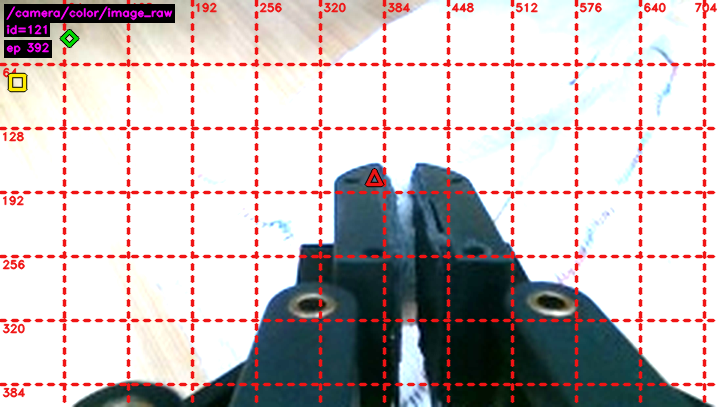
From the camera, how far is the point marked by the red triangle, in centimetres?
10.9 centimetres

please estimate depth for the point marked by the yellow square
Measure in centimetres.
21.3 centimetres

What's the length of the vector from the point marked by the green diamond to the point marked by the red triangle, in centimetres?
18.3 centimetres

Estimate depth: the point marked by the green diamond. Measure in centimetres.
22.9 centimetres

